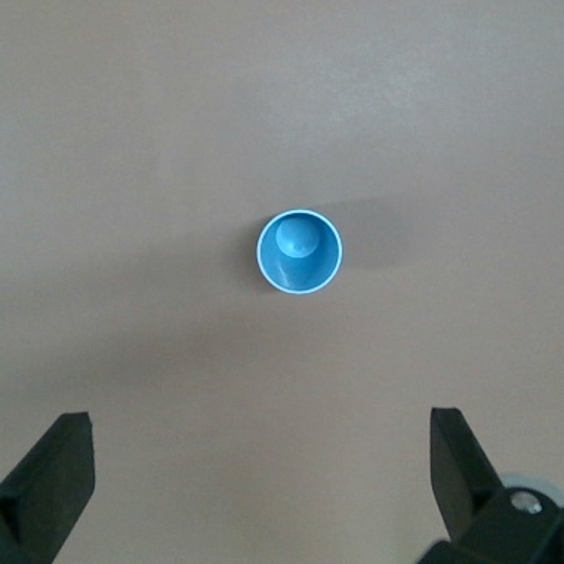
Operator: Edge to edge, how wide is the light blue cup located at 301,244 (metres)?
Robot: 0.089 m
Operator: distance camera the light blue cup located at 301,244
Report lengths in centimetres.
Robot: 62.6 cm
